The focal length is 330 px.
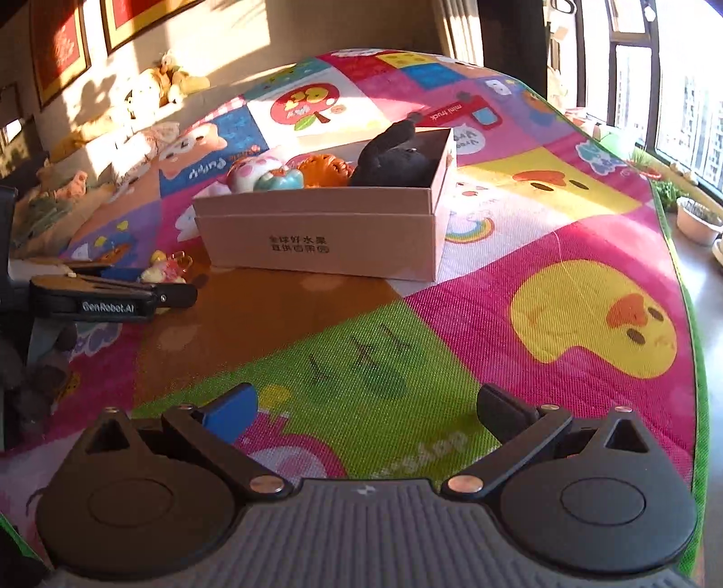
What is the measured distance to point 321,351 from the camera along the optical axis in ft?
0.63

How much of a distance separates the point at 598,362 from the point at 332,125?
0.51m

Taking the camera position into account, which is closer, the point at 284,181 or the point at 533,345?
the point at 533,345

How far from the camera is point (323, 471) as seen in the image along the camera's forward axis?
5.28 inches

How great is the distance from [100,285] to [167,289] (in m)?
0.05

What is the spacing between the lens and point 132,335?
0.737 feet

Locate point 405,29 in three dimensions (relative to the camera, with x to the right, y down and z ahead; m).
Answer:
(0.163, -1.134, 1.039)

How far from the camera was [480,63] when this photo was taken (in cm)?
85.0

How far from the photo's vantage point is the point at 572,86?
8.386 feet

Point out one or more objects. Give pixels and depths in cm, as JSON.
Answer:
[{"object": "box", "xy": [316, 240], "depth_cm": 23.1}, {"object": "orange toy", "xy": [326, 170], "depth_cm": 27.2}]

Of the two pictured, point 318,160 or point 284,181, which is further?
point 318,160

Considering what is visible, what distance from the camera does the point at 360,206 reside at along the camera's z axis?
20.6 cm

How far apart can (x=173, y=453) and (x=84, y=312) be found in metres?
0.13

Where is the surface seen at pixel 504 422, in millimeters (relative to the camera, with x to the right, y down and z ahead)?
(47, 40, 104)

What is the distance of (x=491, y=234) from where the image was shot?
26.5 cm

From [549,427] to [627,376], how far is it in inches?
4.95

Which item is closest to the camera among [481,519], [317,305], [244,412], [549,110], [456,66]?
[481,519]

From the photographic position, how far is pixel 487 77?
509mm
